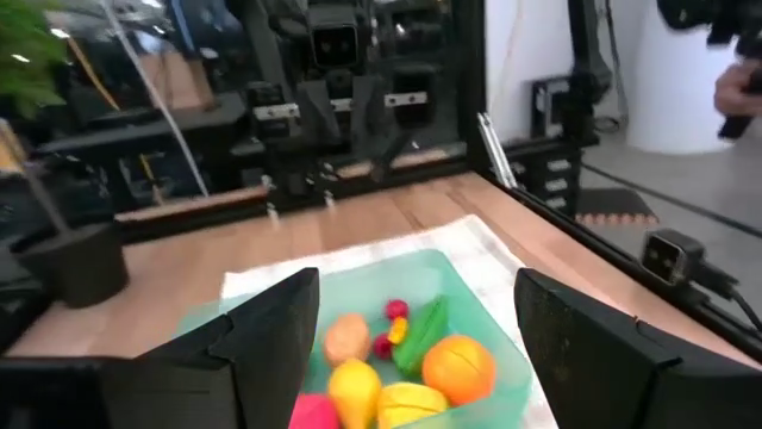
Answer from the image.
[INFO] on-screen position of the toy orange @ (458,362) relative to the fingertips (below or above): below
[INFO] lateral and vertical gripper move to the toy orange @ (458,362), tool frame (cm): right: 4.5, down: 14.2
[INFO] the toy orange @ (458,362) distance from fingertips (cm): 20.2
